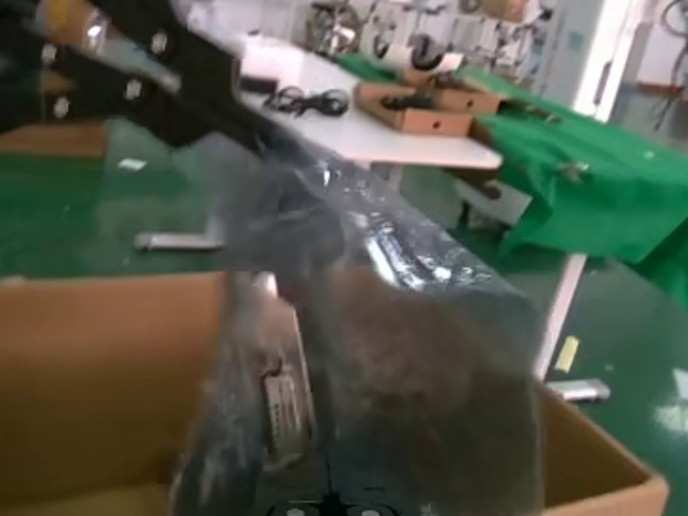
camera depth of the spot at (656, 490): 0.37 m.
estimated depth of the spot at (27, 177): 2.90 m.
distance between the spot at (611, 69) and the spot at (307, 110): 1.94 m.
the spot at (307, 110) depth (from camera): 1.67 m.
